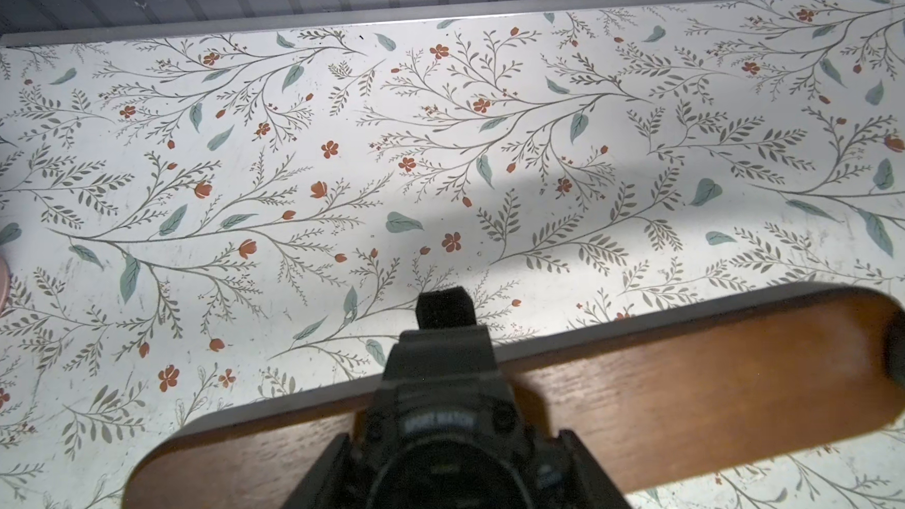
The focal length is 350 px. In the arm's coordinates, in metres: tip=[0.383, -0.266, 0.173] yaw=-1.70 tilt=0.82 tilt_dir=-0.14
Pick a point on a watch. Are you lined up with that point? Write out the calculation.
Watch: at (444, 416)
Where the gripper would land if lowered vertically: (447, 450)
Error right in the picture ≈ -0.001 m
Error up in the picture ≈ 0.010 m
Picture right, in the arm's axes = (cos(yaw), sin(yaw)) = (cos(-1.70), sin(-1.70)) = (-0.129, -0.992)
Picture up, in the arm's axes = (-sin(yaw), cos(yaw)) = (0.992, -0.129)
Move = error right * picture right + error up * picture up = -0.001 * (-0.129, -0.992) + 0.010 * (0.992, -0.129) = (0.010, 0.000) m
Goal = tip + move = (0.383, -0.266) + (0.010, 0.000) = (0.393, -0.266) m
Length of the move = sqrt(0.010^2 + 0.000^2) = 0.010 m
Lined up (within 0.02 m)? 0.010 < 0.02, so yes
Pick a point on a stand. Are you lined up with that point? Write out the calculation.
Stand: at (704, 389)
Where the gripper would land if lowered vertically: (447, 450)
Error right in the picture ≈ 0.074 m
Error up in the picture ≈ 0.015 m
Picture right, in the arm's axes = (cos(yaw), sin(yaw)) = (cos(-1.70), sin(-1.70)) = (-0.129, -0.992)
Picture up, in the arm's axes = (-sin(yaw), cos(yaw)) = (0.992, -0.129)
Move = error right * picture right + error up * picture up = 0.074 * (-0.129, -0.992) + 0.015 * (0.992, -0.129) = (0.005, -0.075) m
Goal = tip + move = (0.383, -0.266) + (0.005, -0.075) = (0.388, -0.341) m
Length of the move = sqrt(0.005^2 + (-0.075)^2) = 0.075 m
Lined up (within 0.02 m)? 0.075 >= 0.02, so no
